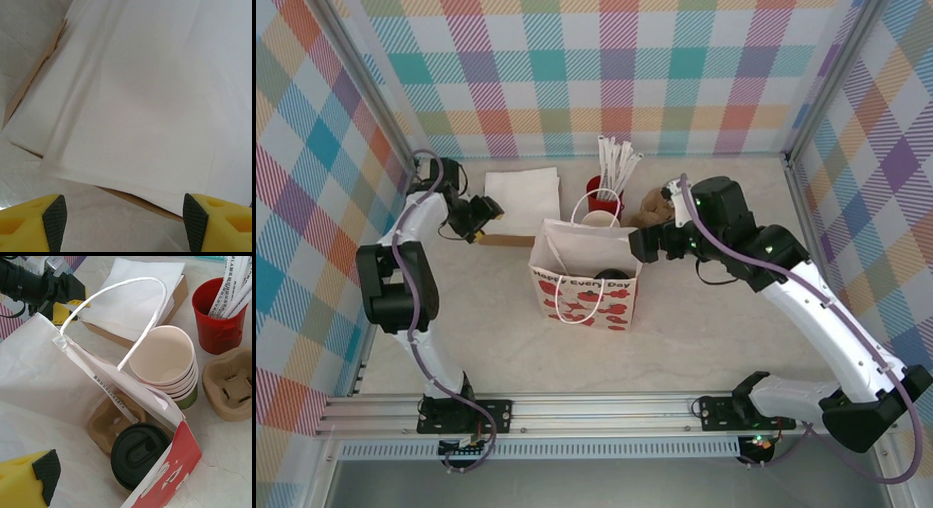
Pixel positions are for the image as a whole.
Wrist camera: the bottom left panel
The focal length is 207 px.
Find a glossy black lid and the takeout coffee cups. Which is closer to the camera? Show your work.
Glossy black lid: pixel (140, 454), depth ≈ 26.9 cm
Takeout coffee cups: pixel (164, 360), depth ≈ 34.7 cm
Depths: 26.9 < 34.7
Closer to the camera: glossy black lid
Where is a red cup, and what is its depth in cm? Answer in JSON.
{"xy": [218, 321], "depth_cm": 34.2}
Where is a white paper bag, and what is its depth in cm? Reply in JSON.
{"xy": [39, 376], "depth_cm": 27.3}
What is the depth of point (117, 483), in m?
0.297
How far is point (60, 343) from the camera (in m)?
0.266
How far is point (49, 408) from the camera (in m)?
0.318
